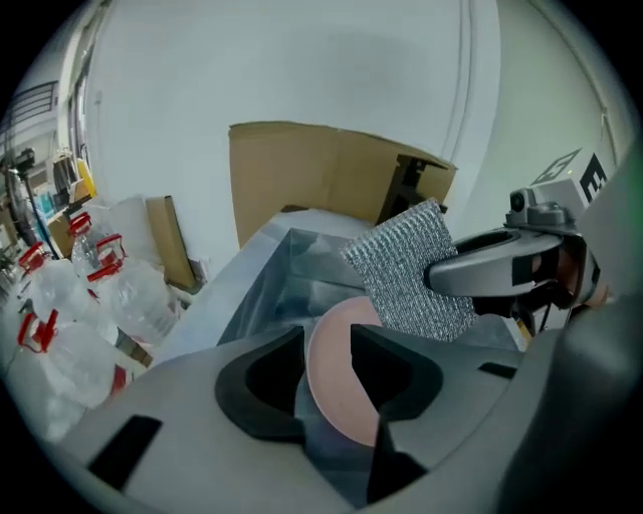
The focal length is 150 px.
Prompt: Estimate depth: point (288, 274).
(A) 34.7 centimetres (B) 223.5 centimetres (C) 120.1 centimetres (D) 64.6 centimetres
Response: (A)

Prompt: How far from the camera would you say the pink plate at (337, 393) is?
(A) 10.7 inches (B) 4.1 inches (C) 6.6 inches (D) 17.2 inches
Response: (C)

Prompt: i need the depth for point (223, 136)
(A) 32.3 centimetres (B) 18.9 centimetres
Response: (A)

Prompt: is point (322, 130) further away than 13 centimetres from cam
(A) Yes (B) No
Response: (A)

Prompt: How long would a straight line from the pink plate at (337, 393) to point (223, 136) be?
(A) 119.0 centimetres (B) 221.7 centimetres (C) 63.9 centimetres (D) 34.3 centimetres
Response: (C)

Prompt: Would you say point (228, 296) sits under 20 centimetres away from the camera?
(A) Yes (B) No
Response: (A)

